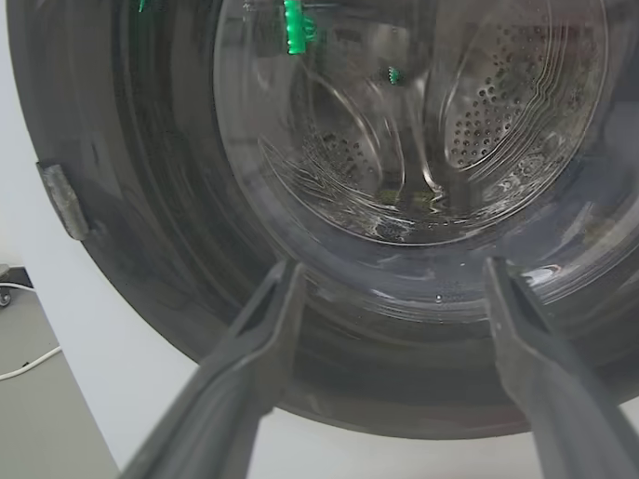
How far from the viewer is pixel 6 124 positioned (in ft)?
0.998

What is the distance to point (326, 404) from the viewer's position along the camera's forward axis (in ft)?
1.219

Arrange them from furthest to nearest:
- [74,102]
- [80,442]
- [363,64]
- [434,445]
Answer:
[80,442], [434,445], [363,64], [74,102]

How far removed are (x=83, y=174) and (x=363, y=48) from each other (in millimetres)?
192

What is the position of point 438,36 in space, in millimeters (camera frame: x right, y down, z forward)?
(82, -141, 308)

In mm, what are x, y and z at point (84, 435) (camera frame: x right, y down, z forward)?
(-339, 287, 723)

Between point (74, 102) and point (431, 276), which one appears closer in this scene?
point (74, 102)

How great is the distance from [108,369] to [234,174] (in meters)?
0.205

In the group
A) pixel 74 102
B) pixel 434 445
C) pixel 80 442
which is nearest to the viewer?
pixel 74 102

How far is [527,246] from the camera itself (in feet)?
1.187

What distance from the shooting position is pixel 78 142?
0.280 metres

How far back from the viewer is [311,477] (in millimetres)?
471

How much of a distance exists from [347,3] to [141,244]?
8.02 inches

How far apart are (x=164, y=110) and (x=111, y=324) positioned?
0.182 m

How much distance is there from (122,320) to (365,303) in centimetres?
18.6

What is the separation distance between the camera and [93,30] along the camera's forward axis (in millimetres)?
256

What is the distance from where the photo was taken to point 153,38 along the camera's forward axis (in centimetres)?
26.7

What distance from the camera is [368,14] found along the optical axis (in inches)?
11.93

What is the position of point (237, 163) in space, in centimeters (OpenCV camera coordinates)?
(-5.4, -5.2, 32.5)

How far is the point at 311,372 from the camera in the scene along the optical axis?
360 mm

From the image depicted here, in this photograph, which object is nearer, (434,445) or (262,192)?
(262,192)

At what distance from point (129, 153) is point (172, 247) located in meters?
0.064

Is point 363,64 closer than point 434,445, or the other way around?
point 363,64
